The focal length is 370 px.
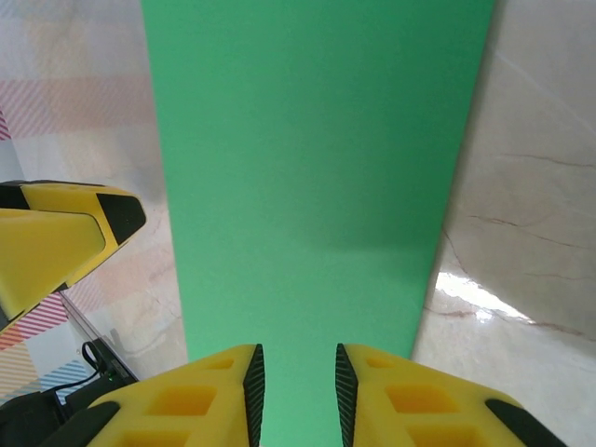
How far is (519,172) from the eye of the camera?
85mm

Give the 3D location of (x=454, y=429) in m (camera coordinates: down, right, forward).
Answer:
(0.032, 0.025, 0.056)

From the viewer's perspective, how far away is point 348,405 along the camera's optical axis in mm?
76

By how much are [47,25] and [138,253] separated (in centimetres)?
19.0

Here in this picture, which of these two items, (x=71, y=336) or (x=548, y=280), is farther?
(x=71, y=336)

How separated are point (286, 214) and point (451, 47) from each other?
0.082 m

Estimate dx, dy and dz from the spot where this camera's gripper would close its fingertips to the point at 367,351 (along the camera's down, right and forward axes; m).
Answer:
(-0.006, 0.015, -0.010)

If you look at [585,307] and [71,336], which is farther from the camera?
[71,336]

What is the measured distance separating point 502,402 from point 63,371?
2.797ft

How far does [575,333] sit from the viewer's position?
0.087m

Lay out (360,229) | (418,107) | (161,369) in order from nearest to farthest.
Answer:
(418,107)
(360,229)
(161,369)

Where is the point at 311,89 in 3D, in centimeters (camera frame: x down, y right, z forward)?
(-4.4, 0.6, 11.9)

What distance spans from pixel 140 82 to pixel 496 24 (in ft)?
0.597

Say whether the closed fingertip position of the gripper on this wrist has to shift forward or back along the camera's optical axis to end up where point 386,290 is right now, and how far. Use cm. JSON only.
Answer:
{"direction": "forward", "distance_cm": 3.1}

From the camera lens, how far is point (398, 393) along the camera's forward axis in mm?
69

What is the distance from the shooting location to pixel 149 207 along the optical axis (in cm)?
24.7

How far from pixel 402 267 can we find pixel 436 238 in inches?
0.63

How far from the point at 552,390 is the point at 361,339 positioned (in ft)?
0.199

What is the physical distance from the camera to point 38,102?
0.374m

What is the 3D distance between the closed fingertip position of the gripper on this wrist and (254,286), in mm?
84

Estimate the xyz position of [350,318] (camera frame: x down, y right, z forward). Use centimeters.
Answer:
(3.6, 2.2, 13.9)

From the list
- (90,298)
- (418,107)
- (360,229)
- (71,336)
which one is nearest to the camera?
(418,107)

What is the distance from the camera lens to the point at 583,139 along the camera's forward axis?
75 millimetres

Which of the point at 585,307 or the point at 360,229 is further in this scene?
the point at 360,229

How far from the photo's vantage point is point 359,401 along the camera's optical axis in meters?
0.063

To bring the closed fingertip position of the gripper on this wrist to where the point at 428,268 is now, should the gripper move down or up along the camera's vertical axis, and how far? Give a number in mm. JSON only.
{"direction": "up", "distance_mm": 22}

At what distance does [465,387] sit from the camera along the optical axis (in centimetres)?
6.6
